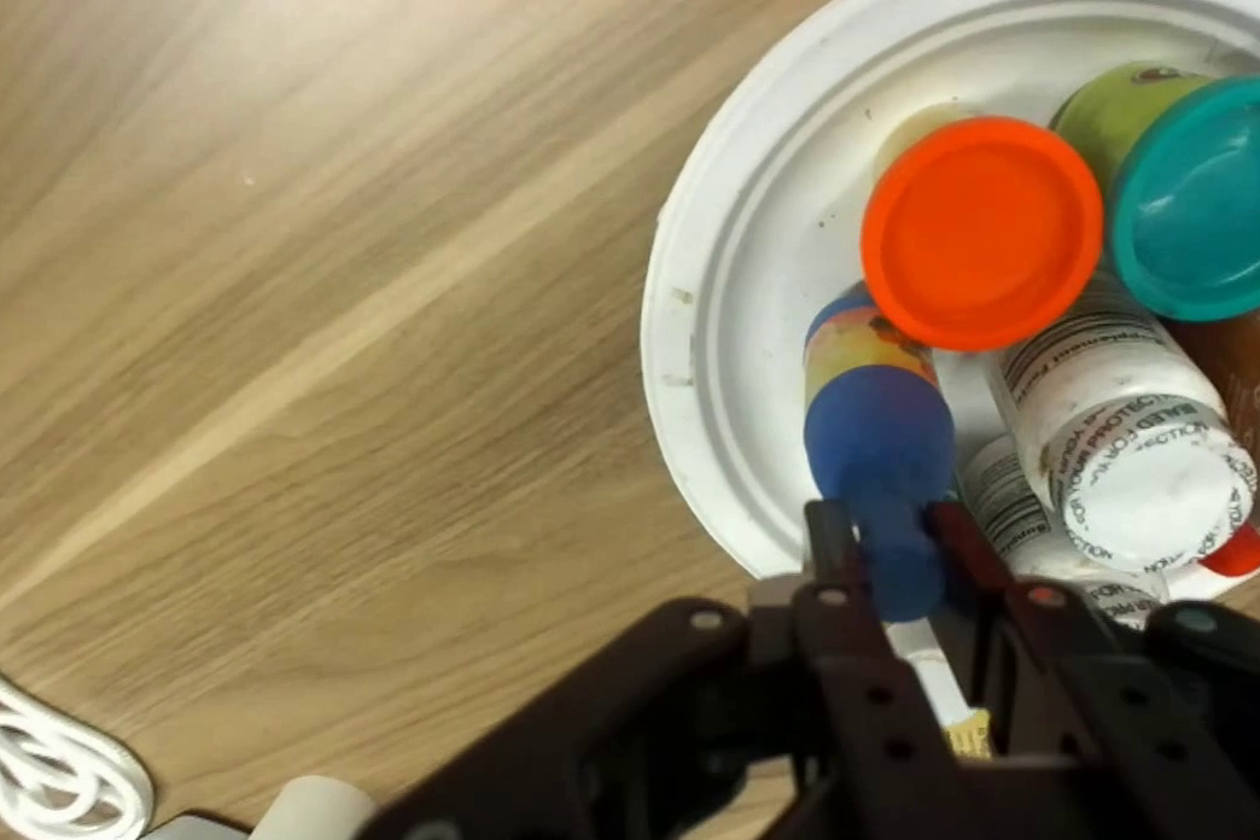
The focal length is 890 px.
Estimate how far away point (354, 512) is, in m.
0.31
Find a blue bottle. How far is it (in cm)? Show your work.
Pixel: (878, 414)
Opposite edges: (813, 476), (954, 429)
Apparent size = sqrt((954 - 813)^2 + (476 - 429)^2) = 149 px
True size ≈ 3.2 cm
Distance from the camera = focal length * true size / apparent size = 890 * 3.2 / 149 = 19.1 cm
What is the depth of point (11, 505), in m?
0.32
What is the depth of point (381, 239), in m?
0.26
